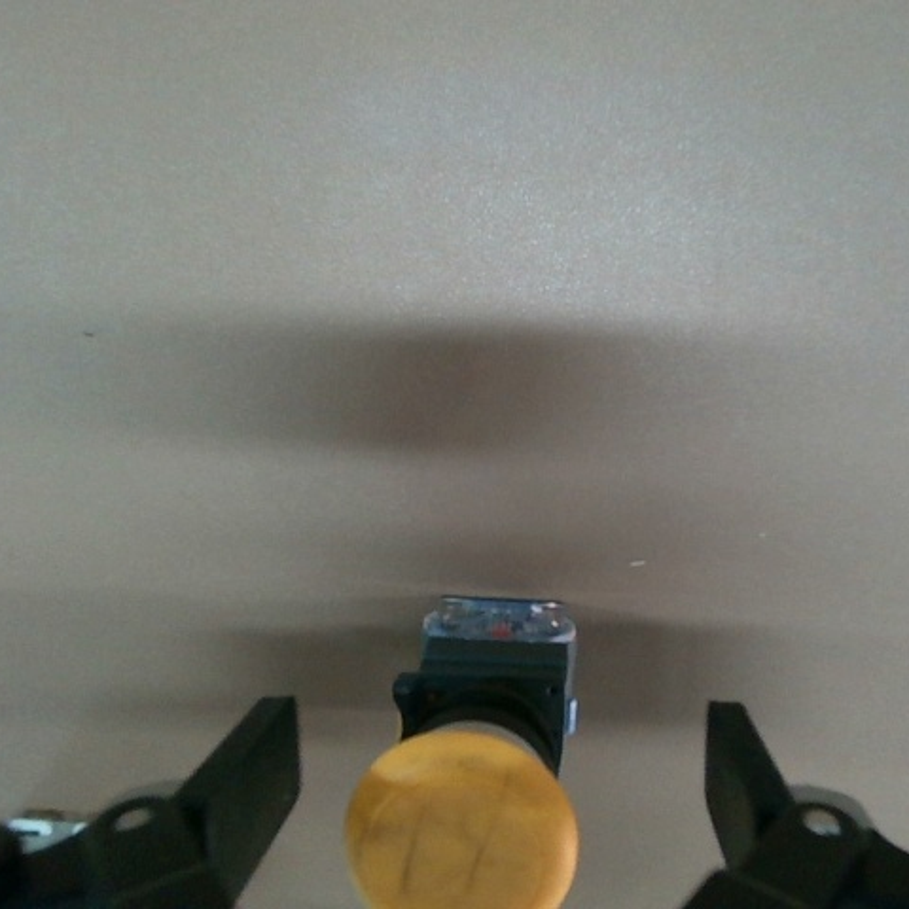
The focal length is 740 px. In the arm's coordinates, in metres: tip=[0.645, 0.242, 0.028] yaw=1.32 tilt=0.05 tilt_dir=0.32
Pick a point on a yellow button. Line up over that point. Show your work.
Yellow button: pixel (463, 822)
Where the gripper would land: (509, 724)
Error right in the picture ≈ -0.006 m
Error up in the picture ≈ 0.009 m (measured in the arm's xy plane; from this camera angle, the point appears below the landing spot)
Picture right, in the arm's axes = (cos(yaw), sin(yaw)) = (cos(1.32), sin(1.32)) = (0.248, 0.969)
Picture up, in the arm's axes = (-sin(yaw), cos(yaw)) = (-0.969, 0.248)
Move = error right * picture right + error up * picture up = -0.006 * (0.248, 0.969) + 0.009 * (-0.969, 0.248) = (-0.010, -0.004) m
New position = tip + move = (0.645, 0.242) + (-0.010, -0.004) = (0.635, 0.238) m
Length of the move = sqrt((-0.010)^2 + (-0.004)^2) = 0.011 m
Already lined up (within 0.02 m)? 0.011 < 0.02, so yes
